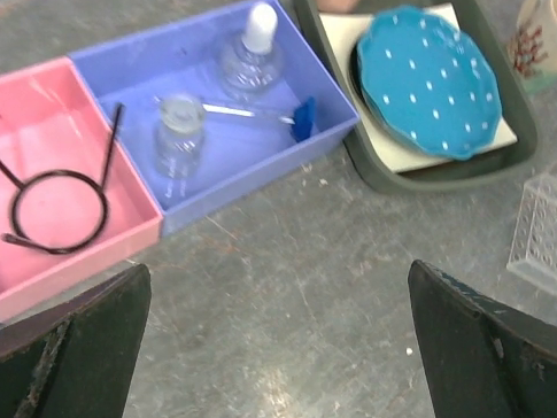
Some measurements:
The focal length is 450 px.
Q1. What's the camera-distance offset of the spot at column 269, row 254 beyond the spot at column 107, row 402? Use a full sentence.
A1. How much farther the spot at column 269, row 254 is than the spot at column 107, row 402 from the camera: 34.9cm.

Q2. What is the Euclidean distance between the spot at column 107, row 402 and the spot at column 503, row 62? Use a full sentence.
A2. The real-world distance between the spot at column 107, row 402 and the spot at column 503, row 62 is approximately 61.7cm.

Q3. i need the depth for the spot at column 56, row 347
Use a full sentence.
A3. The image puts the spot at column 56, row 347 at a depth of 8.7cm.

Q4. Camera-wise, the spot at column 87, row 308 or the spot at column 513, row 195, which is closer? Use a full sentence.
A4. In this photo, of the spot at column 87, row 308 and the spot at column 513, row 195, the one closer to the camera is the spot at column 87, row 308.

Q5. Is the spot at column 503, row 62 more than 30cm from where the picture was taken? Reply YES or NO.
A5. YES

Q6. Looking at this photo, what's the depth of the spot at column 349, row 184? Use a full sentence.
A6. From where the picture was taken, the spot at column 349, row 184 is about 51.7cm away.

